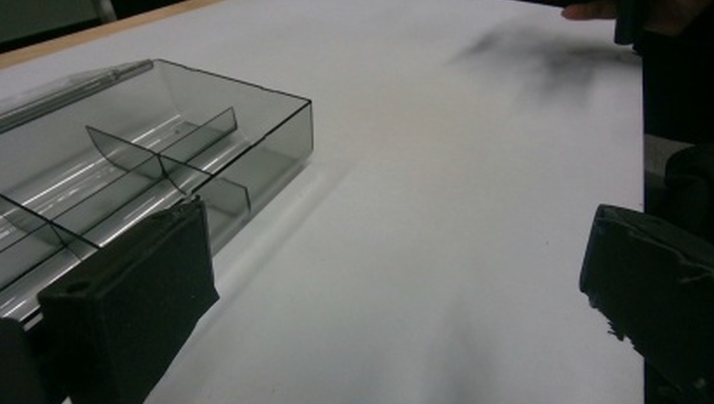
Seen from the camera, point (429, 140) lies further off than the box @ (166, 168) by about 60 millimeters.
Depth comparison of point (112, 199) and point (558, 392): the farther is point (112, 199).
Taking depth into account, point (13, 171) and the box @ (166, 168) are 80 millimeters apart.
The direct distance between point (112, 199) and point (159, 352) works out to 174 millimeters.
Point (13, 171) has a depth from the camera of 204 millimeters.
